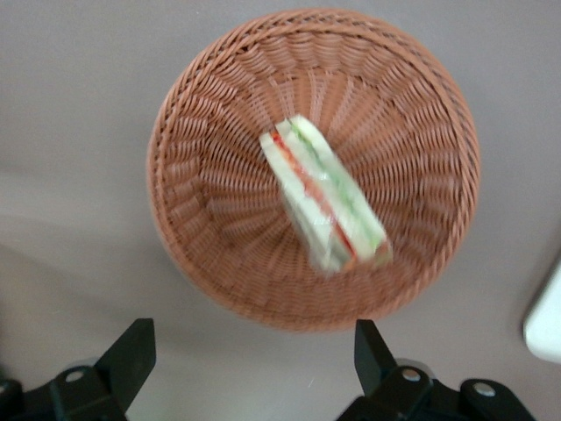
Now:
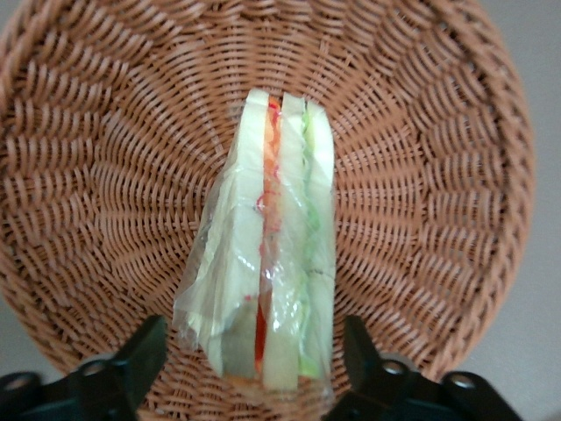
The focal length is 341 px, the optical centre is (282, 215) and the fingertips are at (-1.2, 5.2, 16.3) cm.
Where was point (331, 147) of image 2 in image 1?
[319, 134]
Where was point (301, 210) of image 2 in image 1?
[326, 179]
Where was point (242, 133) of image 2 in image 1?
[274, 166]
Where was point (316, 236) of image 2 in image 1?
[341, 184]
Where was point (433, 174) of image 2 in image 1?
[384, 90]
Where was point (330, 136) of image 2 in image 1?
[314, 127]
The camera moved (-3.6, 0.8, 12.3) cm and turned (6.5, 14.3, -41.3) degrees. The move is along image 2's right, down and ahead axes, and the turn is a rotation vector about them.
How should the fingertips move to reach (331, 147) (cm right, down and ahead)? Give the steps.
In image 1: (319, 134)
Lens distortion: small
Corrected for the turn = (319, 134) rotated by (-6.5, -14.3, 41.3) degrees = (271, 186)
Shift in x = 271 - 331 = -60 px
Pixels from centre = 271 - 282 = -11 px
Depth = (focal length × move right - pixels from centre × move ahead) / shift = (341 × (-3.6) - (-11) × 12.3) / (-60) = (-1227.6 - (-135.3)) / (-60) = -1092.3 / (-60) = 18.2 cm
Right of the camera = (x - centre x) × depth / focal length = (331 - 282) × 18.2 / 341 = 2.6 cm
Down from the camera = (y - centre y) × depth / focal length = (147 - 215) × 18.2 / 341 = -3.6 cm
From the fingertips = (right, down, depth) - fingertips = (2.6, -3.6, 18.2) - (-1.2, 5.2, 16.3) = (3.8, -8.8, 1.9) cm
Is that point where the fingertips would close? no
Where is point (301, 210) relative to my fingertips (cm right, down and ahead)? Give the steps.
In image 1: (326, 179)
Lens distortion: small
Corrected for the turn = (326, 179) rotated by (-6.5, -14.3, 41.3) degrees = (247, 223)
Shift in x = 247 - 301 = -54 px
Pixels from centre = 247 - 282 = -35 px
Depth = (focal length × move right - pixels from centre × move ahead) / shift = (341 × (-3.6) - (-35) × 12.3) / (-54) = (-1227.6 - (-430.5)) / (-54) = -797.1 / (-54) = 14.8 cm
Right of the camera = (x - centre x) × depth / focal length = (301 - 282) × 14.8 / 341 = 0.8 cm
Down from the camera = (y - centre y) × depth / focal length = (210 - 215) × 14.8 / 341 = -0.2 cm
From the fingertips = (right, down, depth) - fingertips = (0.8, -0.2, 14.8) - (-1.2, 5.2, 16.3) = (2.0, -5.4, -1.5) cm
Is that point where the fingertips would close? no
